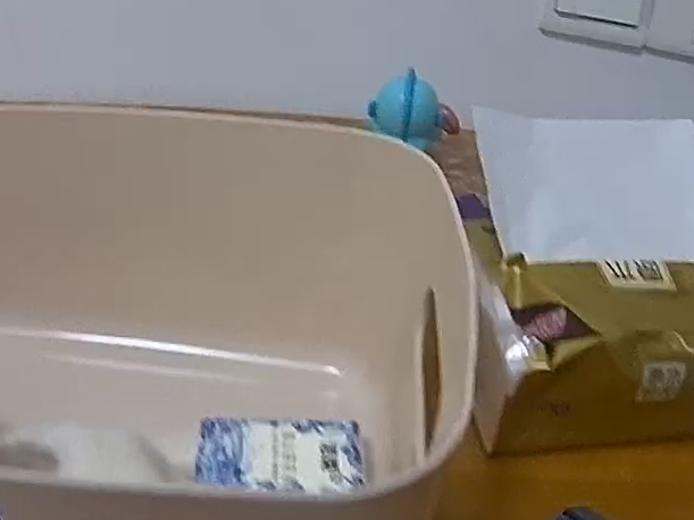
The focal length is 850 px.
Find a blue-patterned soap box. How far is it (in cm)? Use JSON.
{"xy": [306, 454], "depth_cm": 31.5}
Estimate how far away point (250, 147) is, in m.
0.34
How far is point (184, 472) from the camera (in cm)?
32.8
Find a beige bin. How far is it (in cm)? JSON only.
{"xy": [141, 270], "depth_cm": 37.7}
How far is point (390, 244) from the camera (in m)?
0.34
